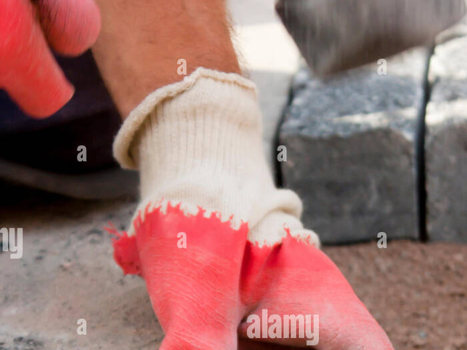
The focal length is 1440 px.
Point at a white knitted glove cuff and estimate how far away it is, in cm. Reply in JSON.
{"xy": [209, 156], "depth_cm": 67.4}
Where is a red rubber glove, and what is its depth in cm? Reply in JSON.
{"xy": [247, 278], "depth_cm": 66.7}
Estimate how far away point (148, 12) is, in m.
0.692
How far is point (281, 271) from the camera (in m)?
0.667
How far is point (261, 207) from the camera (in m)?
0.678
